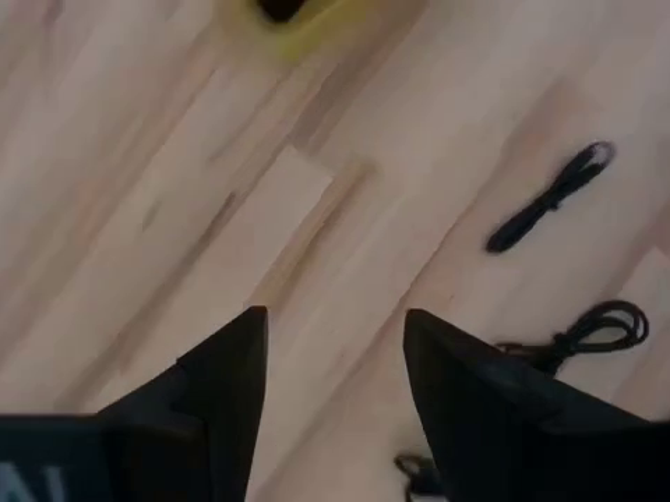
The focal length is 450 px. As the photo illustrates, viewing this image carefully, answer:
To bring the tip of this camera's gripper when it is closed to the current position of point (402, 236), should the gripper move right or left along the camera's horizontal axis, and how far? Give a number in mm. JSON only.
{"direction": "right", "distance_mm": 48}

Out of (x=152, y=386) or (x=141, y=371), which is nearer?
(x=152, y=386)

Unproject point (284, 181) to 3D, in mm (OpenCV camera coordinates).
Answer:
(-38, -50, 328)

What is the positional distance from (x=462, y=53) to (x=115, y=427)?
14.28 inches

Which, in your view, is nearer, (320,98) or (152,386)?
(152,386)

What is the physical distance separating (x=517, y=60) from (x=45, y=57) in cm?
34.3

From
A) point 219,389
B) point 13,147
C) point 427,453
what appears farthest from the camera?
point 427,453

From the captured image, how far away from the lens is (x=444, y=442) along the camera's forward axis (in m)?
0.086

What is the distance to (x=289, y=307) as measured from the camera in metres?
0.333

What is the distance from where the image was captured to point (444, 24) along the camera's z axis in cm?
33.9

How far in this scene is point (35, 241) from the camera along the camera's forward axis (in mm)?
306

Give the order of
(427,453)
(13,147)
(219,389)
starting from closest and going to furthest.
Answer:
(219,389)
(13,147)
(427,453)

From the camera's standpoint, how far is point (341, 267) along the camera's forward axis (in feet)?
1.106

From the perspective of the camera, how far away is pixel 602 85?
1.176 feet

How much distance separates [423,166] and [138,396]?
0.306 metres

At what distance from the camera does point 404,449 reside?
350 mm

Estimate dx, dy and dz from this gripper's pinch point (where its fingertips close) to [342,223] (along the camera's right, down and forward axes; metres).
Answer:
(0.003, -0.040, 0.226)

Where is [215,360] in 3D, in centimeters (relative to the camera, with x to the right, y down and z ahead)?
(-2.0, 1.8, 7.5)

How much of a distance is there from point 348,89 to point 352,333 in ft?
0.590

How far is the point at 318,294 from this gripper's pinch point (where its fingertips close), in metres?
0.227

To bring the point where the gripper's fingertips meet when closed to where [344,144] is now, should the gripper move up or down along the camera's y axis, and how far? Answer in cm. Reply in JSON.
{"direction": "up", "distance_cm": 9.8}

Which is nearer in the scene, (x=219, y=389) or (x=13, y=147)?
(x=219, y=389)

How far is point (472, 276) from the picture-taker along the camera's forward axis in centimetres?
35.1

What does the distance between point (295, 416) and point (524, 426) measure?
0.979 ft

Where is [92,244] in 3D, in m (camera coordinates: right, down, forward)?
(-0.174, -0.005, 0.312)

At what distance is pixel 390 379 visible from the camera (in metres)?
0.346

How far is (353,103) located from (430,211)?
0.320 feet
